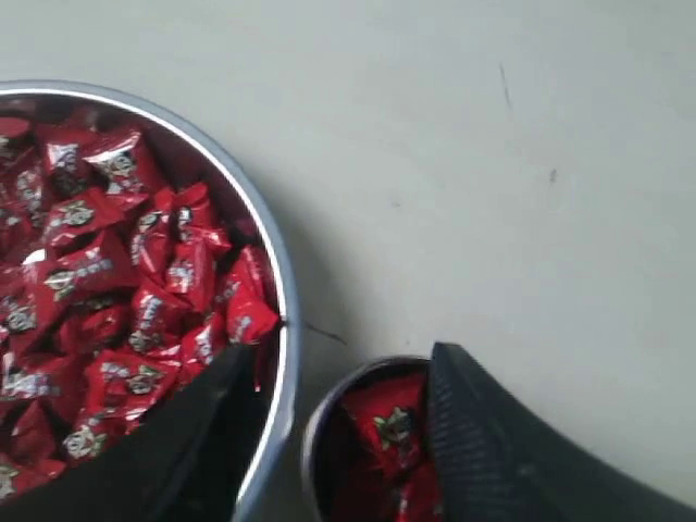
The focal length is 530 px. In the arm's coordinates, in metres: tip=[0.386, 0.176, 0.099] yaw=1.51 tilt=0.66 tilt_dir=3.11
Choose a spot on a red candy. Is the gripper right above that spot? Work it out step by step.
Red candy: at (120, 154)
Where the gripper would land: (343, 386)
Gap right in the picture ≈ -0.103 m
Gap up in the picture ≈ 0.102 m
Picture right, in the arm's axes = (cos(yaw), sin(yaw)) = (cos(1.51), sin(1.51)) = (0.061, 0.998)
Picture up, in the arm's axes = (-sin(yaw), cos(yaw)) = (-0.998, 0.061)
Move = gap right * picture right + gap up * picture up = -0.103 * (0.061, 0.998) + 0.102 * (-0.998, 0.061) = (-0.108, -0.097) m
Target = tip + move = (0.386, 0.176) + (-0.108, -0.097) = (0.278, 0.079) m
Distance to move = sqrt((-0.108)^2 + (-0.097)^2) = 0.145 m
Lined up (within 0.02 m)? 0.145 >= 0.02, so no
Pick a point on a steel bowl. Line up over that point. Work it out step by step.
Steel bowl: at (187, 152)
Where the gripper would land: (343, 386)
Gap right in the picture ≈ -0.071 m
Gap up in the picture ≈ 0.101 m
Picture right, in the arm's axes = (cos(yaw), sin(yaw)) = (cos(1.51), sin(1.51)) = (0.061, 0.998)
Picture up, in the arm's axes = (-sin(yaw), cos(yaw)) = (-0.998, 0.061)
Move = gap right * picture right + gap up * picture up = -0.071 * (0.061, 0.998) + 0.101 * (-0.998, 0.061) = (-0.105, -0.065) m
Target = tip + move = (0.386, 0.176) + (-0.105, -0.065) = (0.281, 0.111) m
Distance to move = sqrt((-0.105)^2 + (-0.065)^2) = 0.123 m
Lined up to begin with (within 0.02 m)? 0.123 >= 0.02, so no
